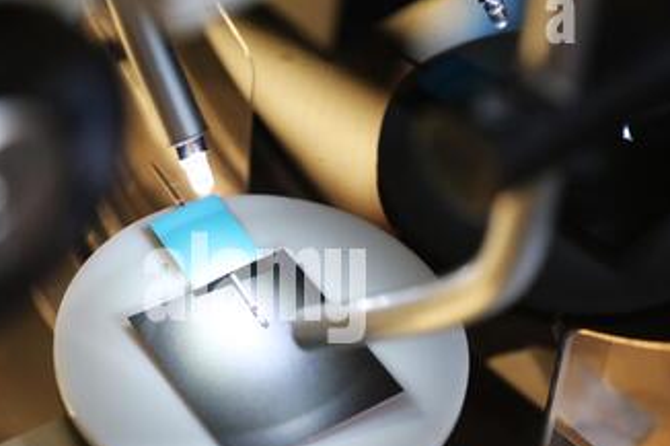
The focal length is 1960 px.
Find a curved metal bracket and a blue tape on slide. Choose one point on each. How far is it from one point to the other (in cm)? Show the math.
Curved metal bracket: pixel (461, 286), depth ≈ 39.1 cm
Blue tape on slide: pixel (206, 239), depth ≈ 50.8 cm
Offset across the image ≈ 5.6 cm
Depth offset = 50.8 - 39.1 = 11.7 cm
Total distance = √(offset across the image² + depth offset²) = √(5.6² + 11.7²) = 13.0 cm
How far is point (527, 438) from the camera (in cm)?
53.5
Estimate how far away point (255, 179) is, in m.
0.562
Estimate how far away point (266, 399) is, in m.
0.474
